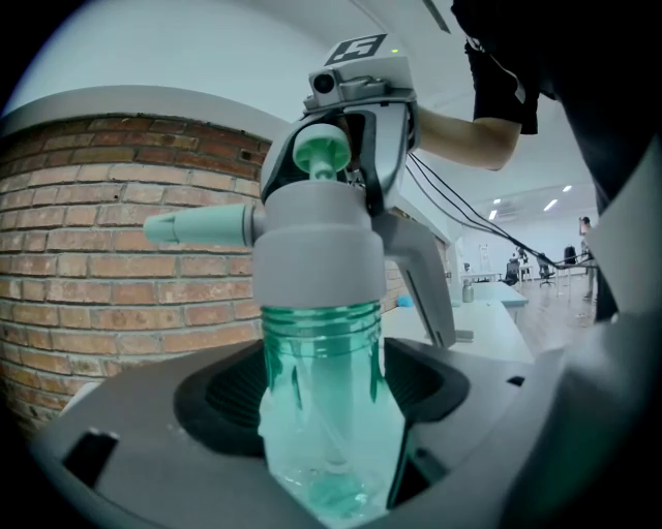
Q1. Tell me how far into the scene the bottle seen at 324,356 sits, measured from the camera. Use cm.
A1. 6.2 cm.

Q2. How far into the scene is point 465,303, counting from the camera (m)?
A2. 0.784 m.

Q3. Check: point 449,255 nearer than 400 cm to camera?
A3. Yes.

